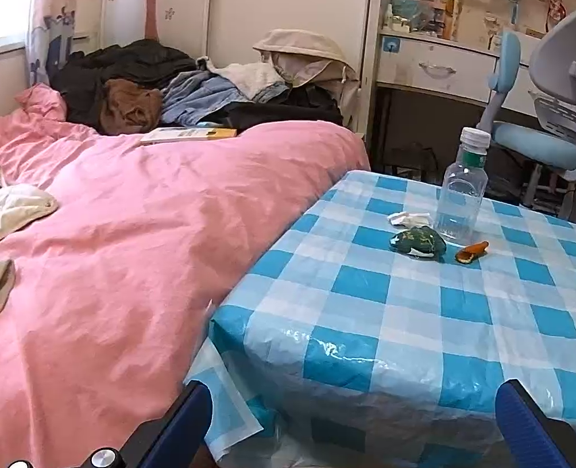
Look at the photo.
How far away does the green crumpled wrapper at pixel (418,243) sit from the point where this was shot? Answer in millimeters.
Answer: In camera coordinates, the green crumpled wrapper at pixel (418,243) has a depth of 408mm.
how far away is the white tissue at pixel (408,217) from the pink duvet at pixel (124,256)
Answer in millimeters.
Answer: The direct distance between the pink duvet at pixel (124,256) and the white tissue at pixel (408,217) works out to 371mm.
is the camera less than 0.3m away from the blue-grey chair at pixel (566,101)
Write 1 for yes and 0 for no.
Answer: 0
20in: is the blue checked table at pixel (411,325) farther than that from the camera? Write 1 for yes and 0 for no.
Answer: 0
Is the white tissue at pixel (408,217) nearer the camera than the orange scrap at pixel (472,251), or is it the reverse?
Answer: Comparing the white tissue at pixel (408,217) with the orange scrap at pixel (472,251), the nearer to the camera is the orange scrap.
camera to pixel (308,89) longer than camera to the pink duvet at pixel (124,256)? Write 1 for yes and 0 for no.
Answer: 1
